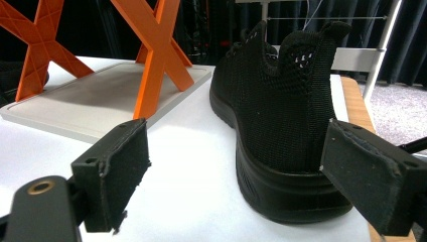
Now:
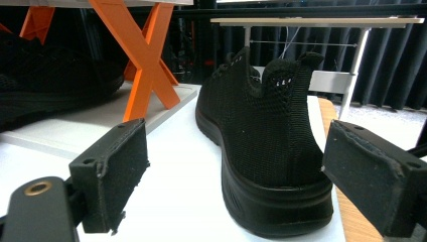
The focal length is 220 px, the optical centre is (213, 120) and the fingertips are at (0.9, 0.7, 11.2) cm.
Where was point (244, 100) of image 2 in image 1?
[259, 79]
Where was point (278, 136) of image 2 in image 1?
[296, 118]
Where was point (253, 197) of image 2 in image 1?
[268, 182]
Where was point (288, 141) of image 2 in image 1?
[307, 123]
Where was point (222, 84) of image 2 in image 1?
[236, 63]
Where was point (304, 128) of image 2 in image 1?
[326, 109]
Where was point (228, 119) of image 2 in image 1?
[242, 100]
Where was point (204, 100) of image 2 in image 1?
[219, 81]
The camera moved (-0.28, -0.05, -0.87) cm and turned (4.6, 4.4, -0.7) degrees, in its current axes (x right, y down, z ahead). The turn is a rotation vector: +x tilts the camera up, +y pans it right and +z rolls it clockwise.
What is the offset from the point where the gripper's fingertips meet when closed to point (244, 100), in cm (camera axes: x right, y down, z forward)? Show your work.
Match in image 1: (259, 79)
Lens distortion: small
Corrected for the turn = (259, 79) rotated by (-4.6, -4.4, 0.7) degrees = (242, 98)
Disparity in x = 242 − 244 = -2 px, too small to triangulate
Estimated depth ≈ 19.0 cm
Right of the camera = (x − centre x) × depth / focal length = (244 − 213) × 19.0 / 220 = 2.7 cm
Down from the camera = (y − centre y) × depth / focal length = (100 − 120) × 19.0 / 220 = -1.7 cm
From the fingertips = (right, down, depth) − fingertips = (2.7, -1.7, 19.0) − (0.9, 0.7, 11.2) = (1.8, -2.4, 7.8) cm
Between the fingers? no
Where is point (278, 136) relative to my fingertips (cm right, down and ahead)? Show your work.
Match in image 1: (296, 118)
Lens distortion: small
Corrected for the turn = (296, 118) rotated by (-4.6, -4.4, 0.7) degrees = (277, 136)
Disparity in x = 277 − 278 = -1 px, too small to triangulate
Estimated depth ≈ 14.5 cm
Right of the camera = (x − centre x) × depth / focal length = (278 − 213) × 14.5 / 220 = 4.3 cm
Down from the camera = (y − centre y) × depth / focal length = (136 − 120) × 14.5 / 220 = 1.1 cm
From the fingertips = (right, down, depth) − fingertips = (4.3, 1.1, 14.5) − (0.9, 0.7, 11.2) = (3.4, 0.4, 3.3) cm
Between the fingers? no
